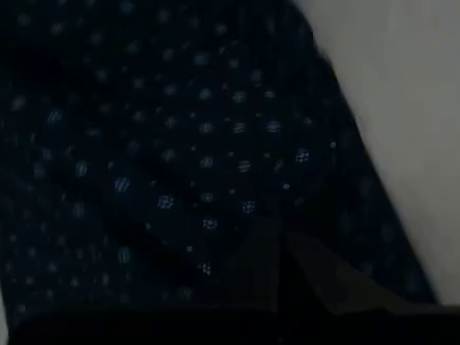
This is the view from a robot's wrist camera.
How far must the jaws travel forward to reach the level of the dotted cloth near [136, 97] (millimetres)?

roughly 75 millimetres

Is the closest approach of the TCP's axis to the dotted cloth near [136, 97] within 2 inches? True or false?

false

